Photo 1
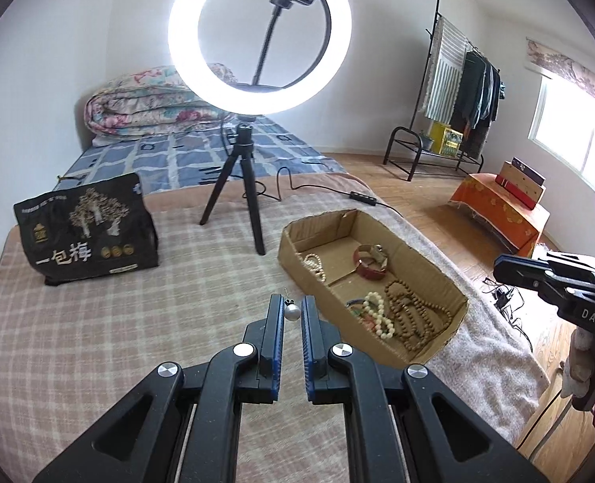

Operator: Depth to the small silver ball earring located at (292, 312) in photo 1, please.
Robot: The camera is 12.2 cm from the small silver ball earring located at (292, 312) in photo 1.
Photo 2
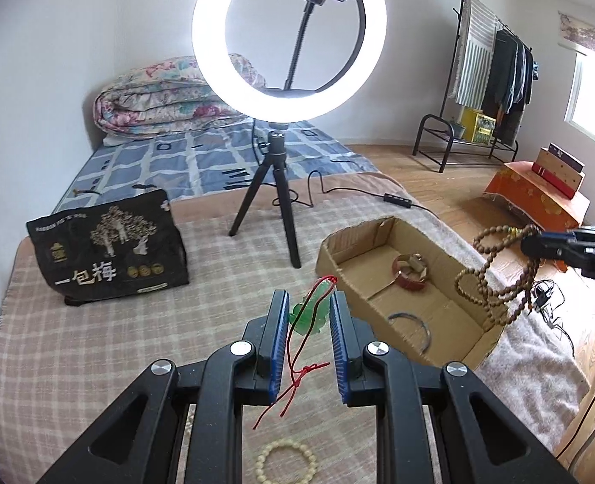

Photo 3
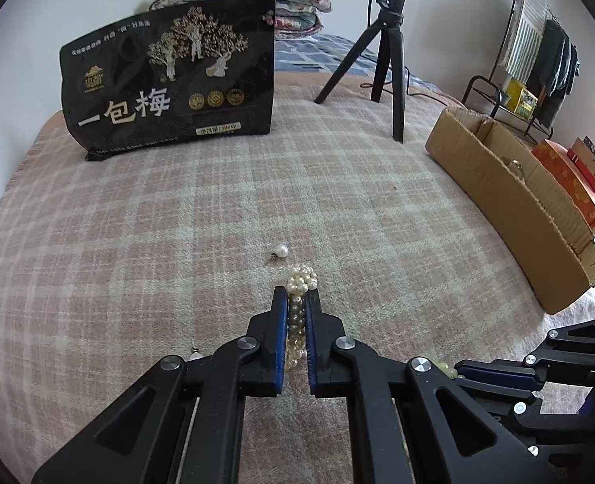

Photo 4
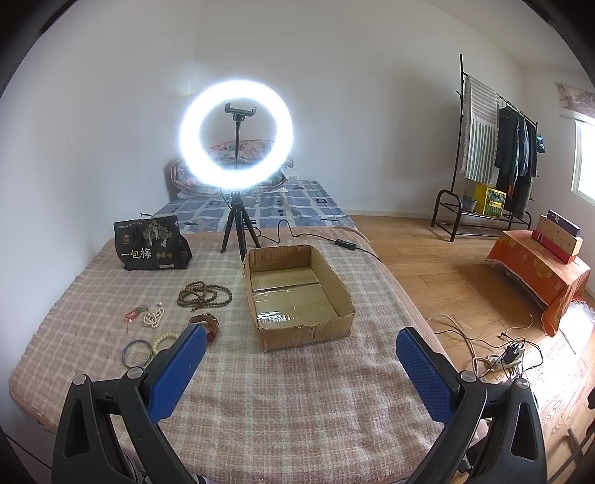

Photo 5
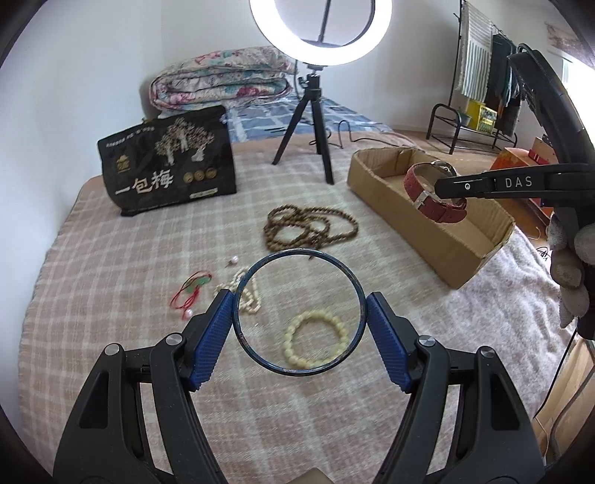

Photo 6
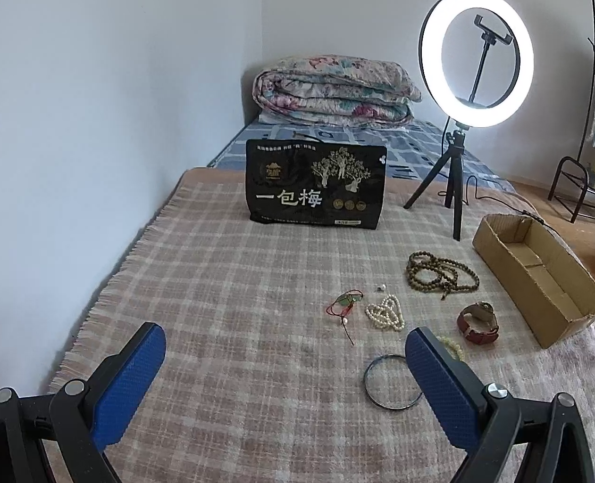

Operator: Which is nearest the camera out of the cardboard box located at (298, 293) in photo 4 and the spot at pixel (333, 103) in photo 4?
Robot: The cardboard box located at (298, 293) in photo 4 is closest.
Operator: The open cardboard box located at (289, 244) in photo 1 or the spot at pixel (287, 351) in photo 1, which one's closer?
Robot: The spot at pixel (287, 351) in photo 1 is nearer.
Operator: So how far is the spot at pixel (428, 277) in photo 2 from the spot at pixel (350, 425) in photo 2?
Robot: It's about 27.1 cm.
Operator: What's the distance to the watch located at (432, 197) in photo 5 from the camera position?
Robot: About 15.4 cm from the camera.
